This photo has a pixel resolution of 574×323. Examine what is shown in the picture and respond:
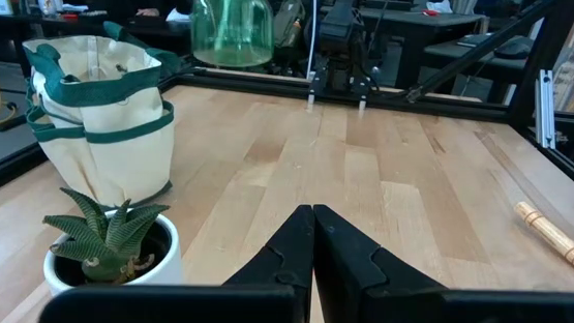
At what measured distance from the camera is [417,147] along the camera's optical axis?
0.563 meters

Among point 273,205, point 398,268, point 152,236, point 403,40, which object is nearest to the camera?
point 398,268

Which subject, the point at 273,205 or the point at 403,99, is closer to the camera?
the point at 273,205

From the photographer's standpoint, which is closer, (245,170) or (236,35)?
(236,35)

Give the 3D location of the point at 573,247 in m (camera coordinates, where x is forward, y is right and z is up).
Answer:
(0.342, 0.290, -0.087)

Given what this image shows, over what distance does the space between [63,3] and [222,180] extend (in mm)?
2810

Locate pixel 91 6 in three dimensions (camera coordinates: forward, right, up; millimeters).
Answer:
(2318, -1389, 1098)

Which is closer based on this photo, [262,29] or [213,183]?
[262,29]

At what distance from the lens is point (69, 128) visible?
269 millimetres

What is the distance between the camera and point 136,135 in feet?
0.931

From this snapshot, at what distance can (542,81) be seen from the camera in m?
0.638

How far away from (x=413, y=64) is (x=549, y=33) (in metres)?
0.581

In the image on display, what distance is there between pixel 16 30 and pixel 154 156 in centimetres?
289.1

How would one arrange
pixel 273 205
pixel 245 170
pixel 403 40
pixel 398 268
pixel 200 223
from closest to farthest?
pixel 398 268 → pixel 200 223 → pixel 273 205 → pixel 245 170 → pixel 403 40

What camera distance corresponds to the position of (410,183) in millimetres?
456

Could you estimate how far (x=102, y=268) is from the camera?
0.191m

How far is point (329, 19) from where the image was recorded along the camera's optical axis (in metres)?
0.656

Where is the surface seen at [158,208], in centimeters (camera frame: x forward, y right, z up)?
(22.2, -8.6, -3.2)

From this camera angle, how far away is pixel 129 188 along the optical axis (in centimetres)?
30.6

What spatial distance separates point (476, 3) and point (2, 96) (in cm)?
384.1

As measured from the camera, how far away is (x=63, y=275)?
0.194m

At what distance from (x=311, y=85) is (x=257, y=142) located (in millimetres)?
270

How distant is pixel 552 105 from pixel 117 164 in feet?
2.425
